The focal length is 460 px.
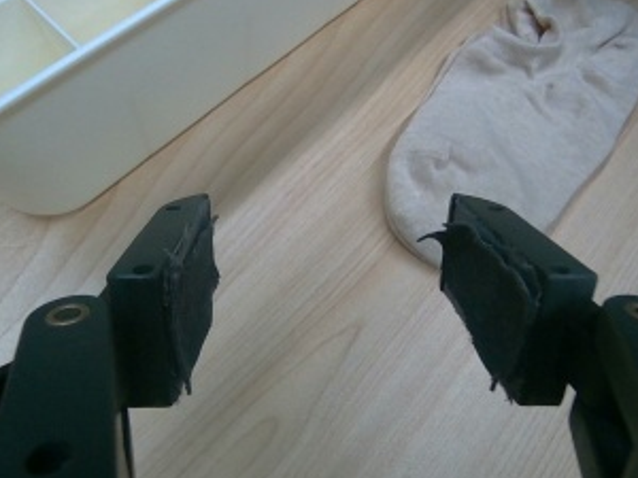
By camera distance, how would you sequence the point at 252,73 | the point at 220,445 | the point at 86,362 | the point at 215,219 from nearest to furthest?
the point at 86,362
the point at 220,445
the point at 215,219
the point at 252,73

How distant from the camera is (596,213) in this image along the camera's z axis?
22.0 cm

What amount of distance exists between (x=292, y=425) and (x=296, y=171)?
0.351 feet

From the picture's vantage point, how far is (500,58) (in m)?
0.244

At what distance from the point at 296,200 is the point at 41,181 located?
99 mm

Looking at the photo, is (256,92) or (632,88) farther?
(632,88)

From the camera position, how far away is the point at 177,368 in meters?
0.081

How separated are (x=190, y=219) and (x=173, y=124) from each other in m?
0.112

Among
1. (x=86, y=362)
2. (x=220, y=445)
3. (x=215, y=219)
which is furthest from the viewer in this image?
(x=215, y=219)

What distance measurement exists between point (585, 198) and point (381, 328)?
12.0 cm

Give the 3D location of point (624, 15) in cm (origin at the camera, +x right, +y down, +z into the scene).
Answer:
(17.1, -12.5, 26.4)

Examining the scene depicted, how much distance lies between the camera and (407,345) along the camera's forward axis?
0.187m

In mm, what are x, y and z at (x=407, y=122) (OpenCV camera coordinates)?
(42, -57, 226)

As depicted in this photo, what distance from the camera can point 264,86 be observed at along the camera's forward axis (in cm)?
22.3

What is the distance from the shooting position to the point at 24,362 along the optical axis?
6.1 centimetres

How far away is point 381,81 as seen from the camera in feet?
0.762

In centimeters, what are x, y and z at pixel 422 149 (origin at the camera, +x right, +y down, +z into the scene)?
(4.7, -4.1, 21.6)

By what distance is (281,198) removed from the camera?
0.203m

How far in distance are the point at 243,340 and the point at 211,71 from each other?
0.109 metres

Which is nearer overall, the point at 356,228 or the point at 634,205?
the point at 356,228

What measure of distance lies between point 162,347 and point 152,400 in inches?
0.45

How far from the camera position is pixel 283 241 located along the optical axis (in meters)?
0.196
